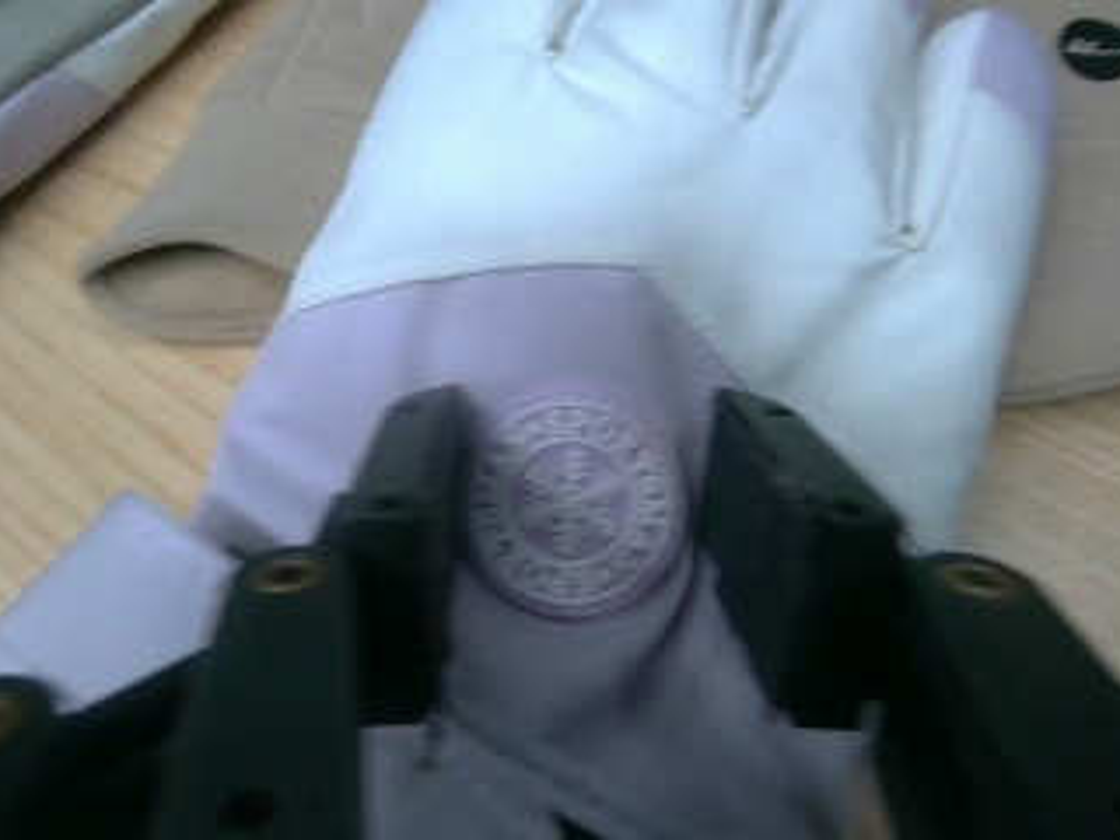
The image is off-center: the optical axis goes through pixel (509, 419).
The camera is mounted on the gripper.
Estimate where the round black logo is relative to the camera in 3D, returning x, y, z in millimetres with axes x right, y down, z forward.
110, -70, 141
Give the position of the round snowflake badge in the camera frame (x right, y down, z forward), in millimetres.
8, 8, 90
